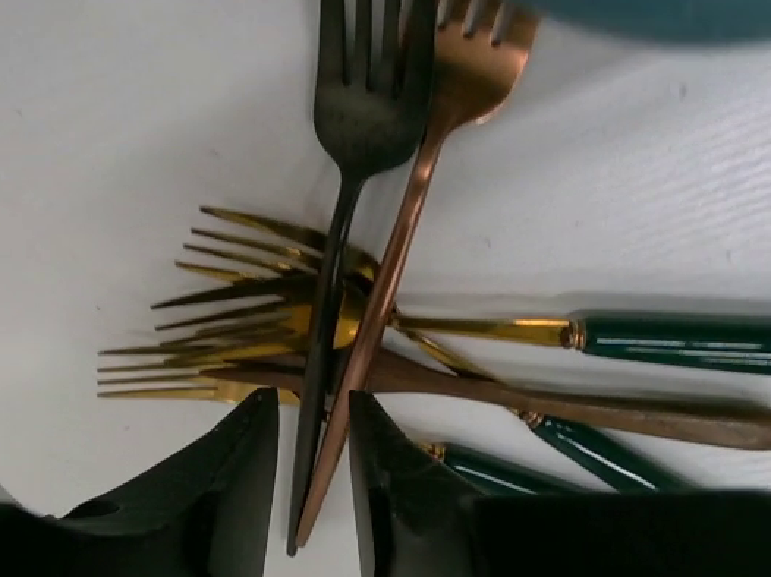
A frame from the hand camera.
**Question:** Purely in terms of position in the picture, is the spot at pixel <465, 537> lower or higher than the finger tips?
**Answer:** lower

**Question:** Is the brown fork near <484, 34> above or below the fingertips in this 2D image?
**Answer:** above

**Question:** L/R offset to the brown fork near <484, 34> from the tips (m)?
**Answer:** 0.037 to the right

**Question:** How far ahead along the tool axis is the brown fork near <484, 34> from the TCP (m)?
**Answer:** 0.039

